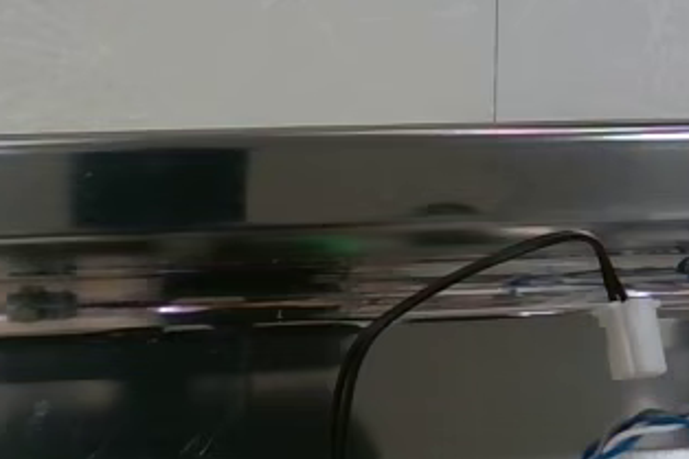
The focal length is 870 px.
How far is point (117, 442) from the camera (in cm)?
13.5
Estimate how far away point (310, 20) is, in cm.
12.8
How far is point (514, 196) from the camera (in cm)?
10.4
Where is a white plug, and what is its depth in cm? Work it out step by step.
Location: (635, 334)
Endpoints: (625, 301), (637, 379)
Apparent size = sqrt((637 - 625)^2 + (379 - 301)^2) = 79 px
Actual size: about 1.3 cm
Depth = focal length * actual size / apparent size = 870 * 1.3 / 79 = 14.3 cm
